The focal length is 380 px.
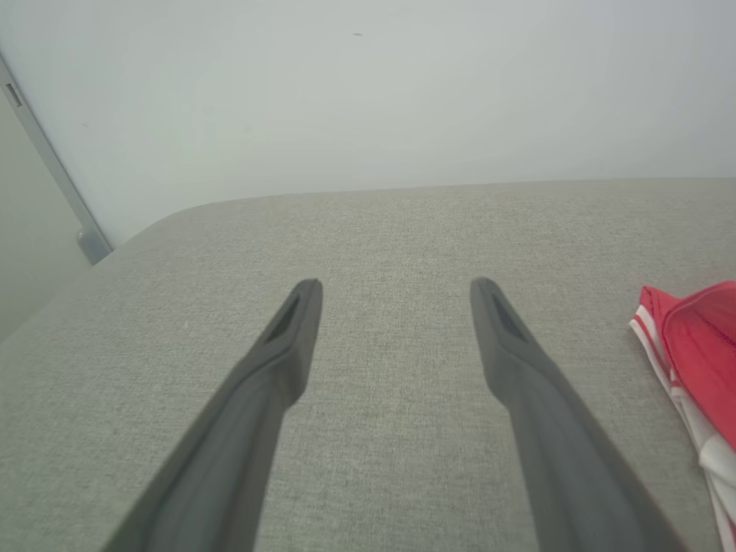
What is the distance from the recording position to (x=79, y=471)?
215mm

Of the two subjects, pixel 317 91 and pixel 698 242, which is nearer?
pixel 698 242

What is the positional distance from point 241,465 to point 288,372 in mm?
22

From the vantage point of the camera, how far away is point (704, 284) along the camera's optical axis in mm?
228

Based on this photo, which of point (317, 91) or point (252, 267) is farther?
point (317, 91)

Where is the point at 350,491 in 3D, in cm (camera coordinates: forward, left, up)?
(17.9, 0.8, -10.1)

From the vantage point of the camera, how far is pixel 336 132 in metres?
0.624

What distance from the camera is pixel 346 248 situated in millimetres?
343

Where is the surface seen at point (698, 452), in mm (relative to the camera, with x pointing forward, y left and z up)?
(153, -151, -82)

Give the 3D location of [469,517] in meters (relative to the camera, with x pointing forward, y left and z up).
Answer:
(0.160, -0.044, -0.106)

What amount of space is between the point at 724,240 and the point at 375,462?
316 mm

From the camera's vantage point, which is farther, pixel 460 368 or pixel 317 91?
pixel 317 91

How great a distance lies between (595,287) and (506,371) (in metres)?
0.214

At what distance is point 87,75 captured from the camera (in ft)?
2.137

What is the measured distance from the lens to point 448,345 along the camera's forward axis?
0.230 metres

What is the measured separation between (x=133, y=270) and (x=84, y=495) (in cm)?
23.7

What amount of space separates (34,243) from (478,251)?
0.820 metres

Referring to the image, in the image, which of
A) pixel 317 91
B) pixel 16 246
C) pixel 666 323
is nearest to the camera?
pixel 666 323

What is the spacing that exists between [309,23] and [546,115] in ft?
1.246

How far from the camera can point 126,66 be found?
0.630m

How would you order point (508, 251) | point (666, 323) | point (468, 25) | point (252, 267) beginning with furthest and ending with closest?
point (468, 25)
point (252, 267)
point (508, 251)
point (666, 323)

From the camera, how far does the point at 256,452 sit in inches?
2.72

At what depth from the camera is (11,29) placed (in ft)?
2.060
